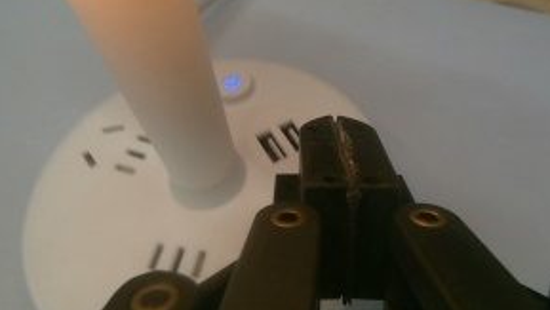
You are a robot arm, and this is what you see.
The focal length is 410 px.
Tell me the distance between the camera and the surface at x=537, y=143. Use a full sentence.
From where the picture was taken, the surface at x=537, y=143 is about 16.5 cm away.
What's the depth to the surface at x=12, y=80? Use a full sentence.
Along the camera's viewing axis, the surface at x=12, y=80 is 21.4 cm out.
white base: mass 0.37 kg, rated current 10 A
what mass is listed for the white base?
0.37 kg
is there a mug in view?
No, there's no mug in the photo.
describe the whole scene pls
A round white base with socket slots, what look like USB ports and a lit blue button sits on a plain pale surface. A pale column with a warm glow toward the top rises from the base. Dark gripper jaws with brass-coloured pivots fill the lower right, and they look closed.
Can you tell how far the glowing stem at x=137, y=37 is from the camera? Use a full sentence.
The camera is separated from the glowing stem at x=137, y=37 by 7.6 cm.
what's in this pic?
A black gripper is in front of a round white base with power sockets, USB ports and a pale column rising from it.
